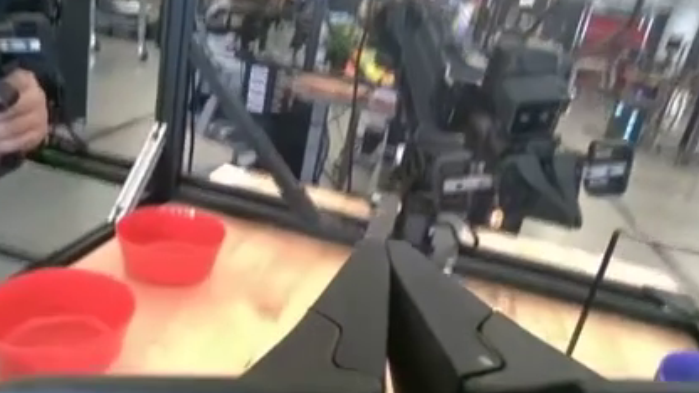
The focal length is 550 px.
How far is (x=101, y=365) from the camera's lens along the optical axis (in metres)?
0.532

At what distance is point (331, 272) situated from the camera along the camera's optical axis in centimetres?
82.7

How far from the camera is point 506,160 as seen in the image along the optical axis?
0.545 meters

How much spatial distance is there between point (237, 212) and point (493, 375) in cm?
92.4

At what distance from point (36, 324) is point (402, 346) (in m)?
0.601

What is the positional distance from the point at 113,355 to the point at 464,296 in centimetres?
55.1

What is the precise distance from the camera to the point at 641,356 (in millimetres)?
756

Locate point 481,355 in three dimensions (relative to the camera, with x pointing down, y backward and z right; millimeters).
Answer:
(18, -64, 15)

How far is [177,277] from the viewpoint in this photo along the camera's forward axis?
71.2 cm

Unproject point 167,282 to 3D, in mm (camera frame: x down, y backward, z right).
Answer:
(113, -711, -239)

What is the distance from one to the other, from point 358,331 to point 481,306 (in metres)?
0.020

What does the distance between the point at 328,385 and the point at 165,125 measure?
91.6 centimetres

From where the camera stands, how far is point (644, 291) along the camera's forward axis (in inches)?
35.39

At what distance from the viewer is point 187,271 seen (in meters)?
0.715

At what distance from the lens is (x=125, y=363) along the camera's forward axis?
0.551 m

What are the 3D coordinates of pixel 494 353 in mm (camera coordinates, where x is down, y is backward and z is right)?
(18, -64, 17)

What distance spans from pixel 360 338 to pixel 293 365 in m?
0.011

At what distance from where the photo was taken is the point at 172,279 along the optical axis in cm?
71.1
